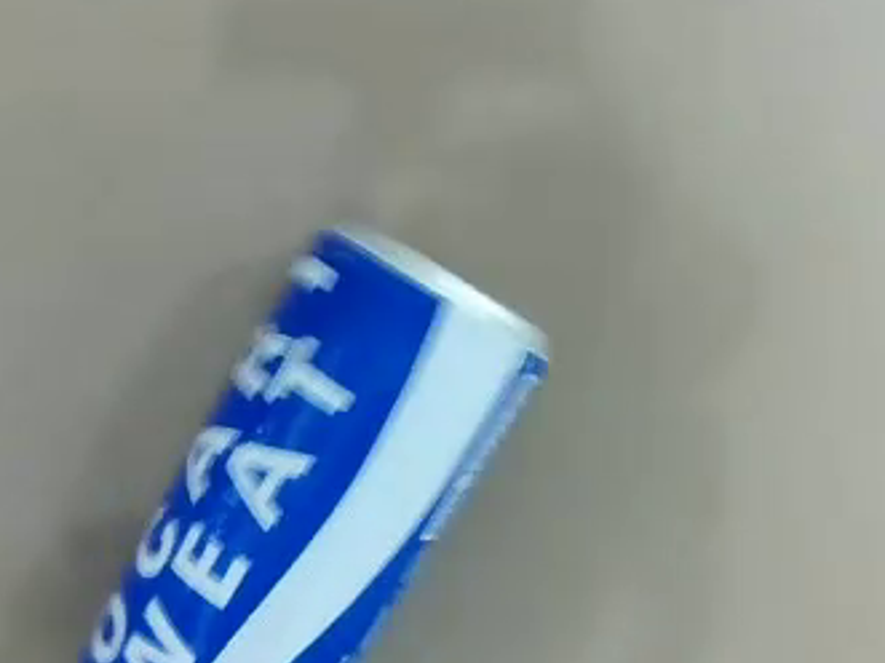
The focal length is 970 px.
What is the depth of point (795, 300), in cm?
23.5
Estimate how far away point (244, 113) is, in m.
0.200
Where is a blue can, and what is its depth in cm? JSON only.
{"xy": [386, 378], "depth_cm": 17.3}
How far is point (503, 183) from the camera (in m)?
0.214
